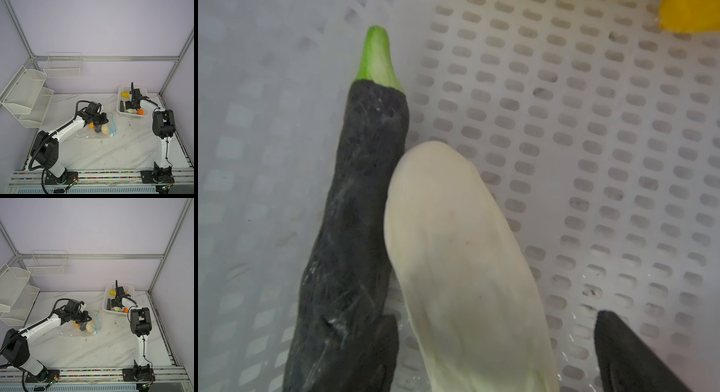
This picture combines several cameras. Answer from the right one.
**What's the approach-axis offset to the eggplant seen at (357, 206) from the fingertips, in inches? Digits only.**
1.4

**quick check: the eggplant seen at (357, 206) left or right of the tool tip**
left

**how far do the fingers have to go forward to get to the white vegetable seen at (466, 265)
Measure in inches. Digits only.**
0.4

